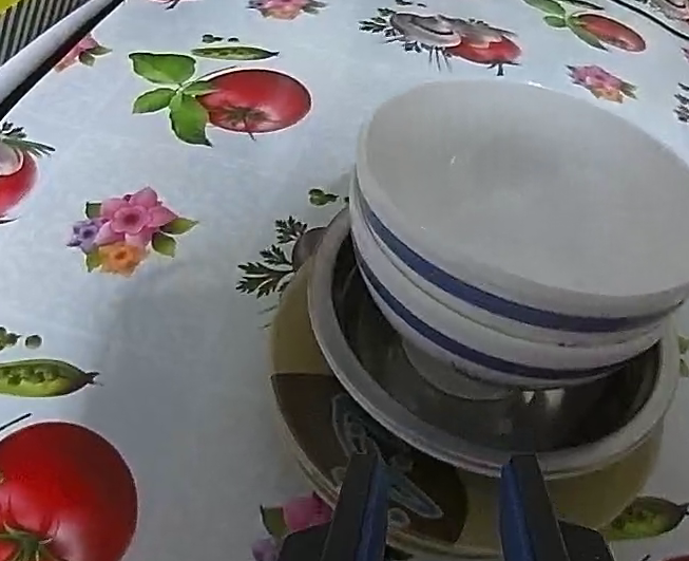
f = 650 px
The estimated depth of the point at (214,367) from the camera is 25.3 cm.
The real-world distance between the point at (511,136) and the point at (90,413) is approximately 18.3 cm.
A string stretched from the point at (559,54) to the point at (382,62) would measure 15.3 cm.
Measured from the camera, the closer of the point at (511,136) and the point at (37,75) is the point at (511,136).
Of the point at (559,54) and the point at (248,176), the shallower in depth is the point at (248,176).
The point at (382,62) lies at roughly 41.7 cm from the camera.
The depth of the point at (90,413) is 23.2 cm.
